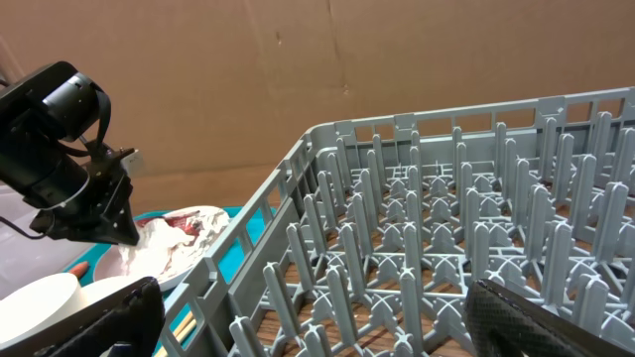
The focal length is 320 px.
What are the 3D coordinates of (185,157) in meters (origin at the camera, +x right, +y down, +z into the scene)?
(-0.303, -0.047, 0.751)

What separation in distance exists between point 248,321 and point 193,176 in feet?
1.83

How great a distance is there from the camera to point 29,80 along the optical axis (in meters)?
0.31

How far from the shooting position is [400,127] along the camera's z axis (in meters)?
0.47

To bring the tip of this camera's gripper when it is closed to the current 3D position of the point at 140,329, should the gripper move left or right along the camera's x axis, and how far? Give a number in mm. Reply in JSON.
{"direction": "left", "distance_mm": 45}

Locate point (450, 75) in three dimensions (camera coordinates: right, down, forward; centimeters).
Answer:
(22.1, -16.5, 52.0)

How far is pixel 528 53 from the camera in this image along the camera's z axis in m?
0.48

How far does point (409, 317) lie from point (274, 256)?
169 mm

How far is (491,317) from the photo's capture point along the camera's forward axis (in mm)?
83

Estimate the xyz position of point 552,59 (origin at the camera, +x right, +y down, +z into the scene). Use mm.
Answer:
(353, -175, 473)

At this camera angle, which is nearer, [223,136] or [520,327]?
[520,327]

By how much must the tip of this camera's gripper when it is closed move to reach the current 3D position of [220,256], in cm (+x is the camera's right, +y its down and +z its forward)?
(-8.0, 3.3, 18.1)

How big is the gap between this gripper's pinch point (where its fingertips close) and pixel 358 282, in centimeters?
21.8

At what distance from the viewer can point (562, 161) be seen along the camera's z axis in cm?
35.5

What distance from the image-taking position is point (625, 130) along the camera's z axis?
0.971ft

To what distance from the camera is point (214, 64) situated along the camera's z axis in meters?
0.62

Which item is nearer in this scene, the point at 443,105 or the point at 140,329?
the point at 140,329

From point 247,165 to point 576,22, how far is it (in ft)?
2.00

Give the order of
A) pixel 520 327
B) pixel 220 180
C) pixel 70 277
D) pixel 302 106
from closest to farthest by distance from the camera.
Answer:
pixel 520 327 → pixel 70 277 → pixel 302 106 → pixel 220 180

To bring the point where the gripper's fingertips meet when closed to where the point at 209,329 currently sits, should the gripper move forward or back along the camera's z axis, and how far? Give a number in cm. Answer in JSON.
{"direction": "forward", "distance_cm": 15.9}

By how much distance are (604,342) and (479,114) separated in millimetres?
478

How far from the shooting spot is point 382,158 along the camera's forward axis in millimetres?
485

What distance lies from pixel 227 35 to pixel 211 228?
0.36 m

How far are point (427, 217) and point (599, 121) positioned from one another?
0.707ft

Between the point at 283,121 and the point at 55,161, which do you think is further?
the point at 283,121

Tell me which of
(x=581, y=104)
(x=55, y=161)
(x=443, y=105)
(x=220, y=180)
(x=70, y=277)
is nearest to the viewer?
(x=70, y=277)

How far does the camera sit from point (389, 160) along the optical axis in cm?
49.9
